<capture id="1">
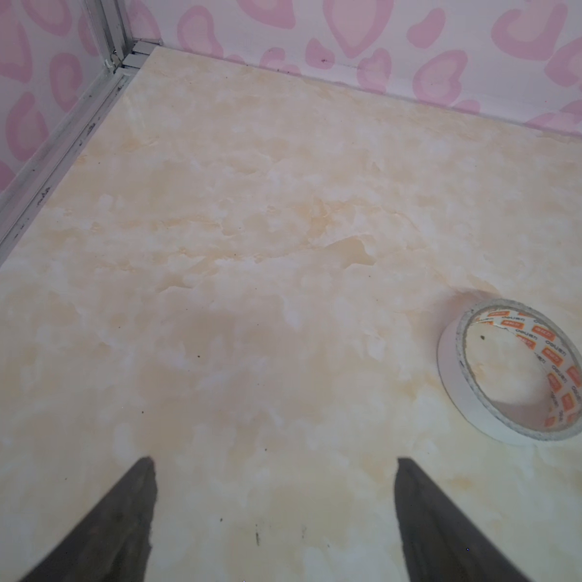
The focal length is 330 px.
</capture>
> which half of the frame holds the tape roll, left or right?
right
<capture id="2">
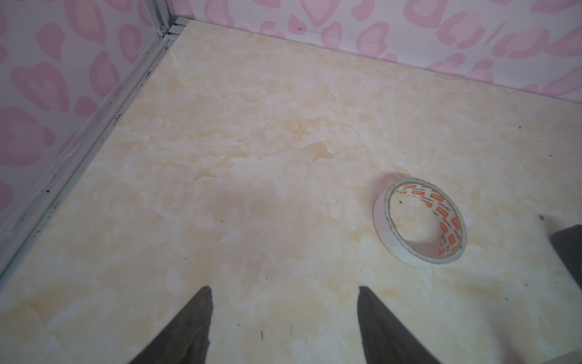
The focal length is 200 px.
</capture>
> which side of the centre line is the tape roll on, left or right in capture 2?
right
